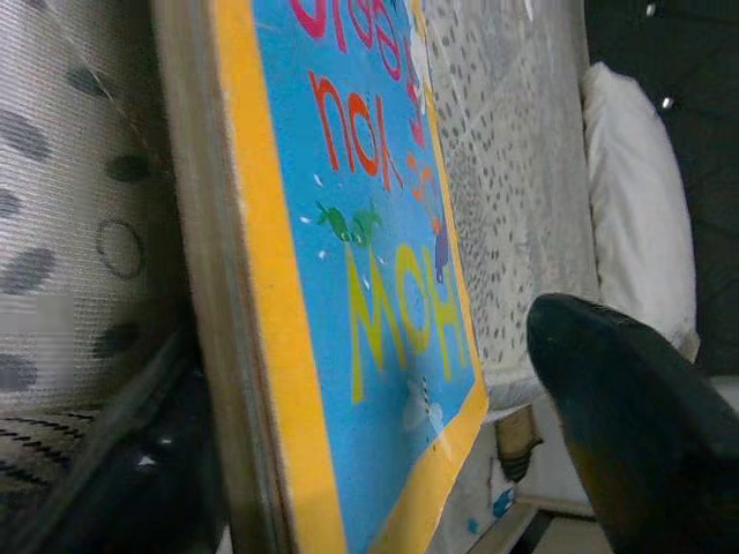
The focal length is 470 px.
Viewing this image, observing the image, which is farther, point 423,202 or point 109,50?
point 423,202

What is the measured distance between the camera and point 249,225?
0.215 ft

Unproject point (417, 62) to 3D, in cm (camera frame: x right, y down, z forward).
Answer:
(1.7, -8.1, 17.7)

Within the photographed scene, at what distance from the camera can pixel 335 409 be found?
0.257 feet

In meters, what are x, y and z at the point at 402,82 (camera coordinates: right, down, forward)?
(0.010, -0.064, 0.153)

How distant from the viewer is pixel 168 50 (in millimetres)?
66

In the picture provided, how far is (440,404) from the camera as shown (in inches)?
5.43

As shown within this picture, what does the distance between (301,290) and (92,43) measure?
5.7cm

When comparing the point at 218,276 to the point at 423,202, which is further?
the point at 423,202

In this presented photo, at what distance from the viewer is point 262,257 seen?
67mm

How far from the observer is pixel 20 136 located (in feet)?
0.23

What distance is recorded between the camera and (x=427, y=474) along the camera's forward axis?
0.389 feet

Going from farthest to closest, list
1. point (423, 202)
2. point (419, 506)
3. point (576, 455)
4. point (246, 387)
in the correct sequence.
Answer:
1. point (423, 202)
2. point (419, 506)
3. point (576, 455)
4. point (246, 387)

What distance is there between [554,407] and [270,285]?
0.07 metres

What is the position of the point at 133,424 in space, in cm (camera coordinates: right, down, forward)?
(-3.1, 1.9, 6.1)

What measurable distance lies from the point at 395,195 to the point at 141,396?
0.275 ft

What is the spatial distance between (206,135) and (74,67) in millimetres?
34

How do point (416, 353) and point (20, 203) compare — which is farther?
point (416, 353)

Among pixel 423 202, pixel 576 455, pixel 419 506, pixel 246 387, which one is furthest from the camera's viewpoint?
pixel 423 202

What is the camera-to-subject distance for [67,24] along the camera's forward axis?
78 millimetres

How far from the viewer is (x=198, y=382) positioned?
69 millimetres

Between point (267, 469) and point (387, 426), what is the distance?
0.04m

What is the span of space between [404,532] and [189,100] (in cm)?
9.0
